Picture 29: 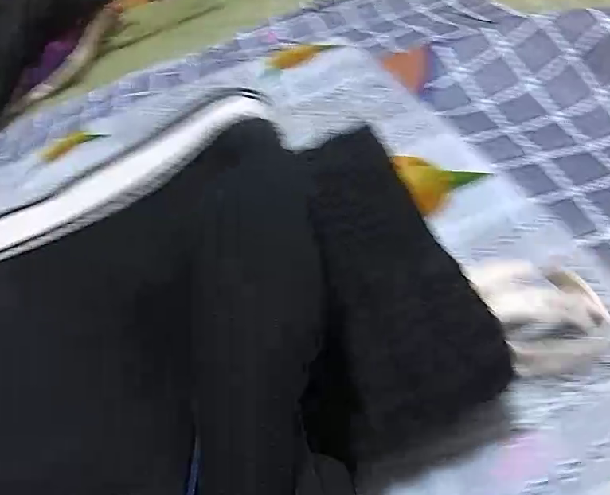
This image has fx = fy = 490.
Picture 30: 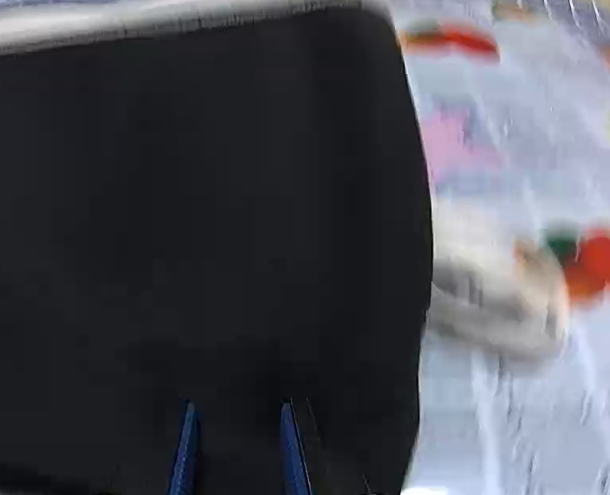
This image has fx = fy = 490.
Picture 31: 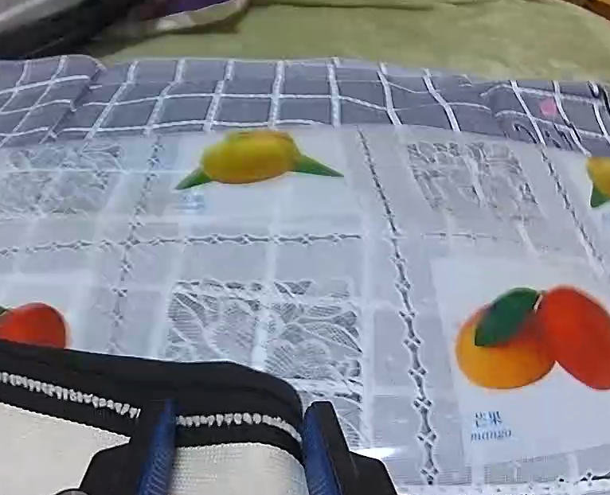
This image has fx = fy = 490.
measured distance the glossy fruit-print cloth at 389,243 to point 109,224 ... 13.8 cm
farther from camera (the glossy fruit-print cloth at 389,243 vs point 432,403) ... the glossy fruit-print cloth at 389,243
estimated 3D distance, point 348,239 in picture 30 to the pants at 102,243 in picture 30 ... 7.8 cm
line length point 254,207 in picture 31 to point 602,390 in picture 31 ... 18.4 cm
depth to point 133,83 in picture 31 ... 37.6 cm
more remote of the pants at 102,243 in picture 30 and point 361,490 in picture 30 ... the pants at 102,243 in picture 30
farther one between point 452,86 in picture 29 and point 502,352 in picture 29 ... point 452,86 in picture 29
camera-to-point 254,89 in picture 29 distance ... 42.5 cm
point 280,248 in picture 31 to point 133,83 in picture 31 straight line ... 24.2 cm
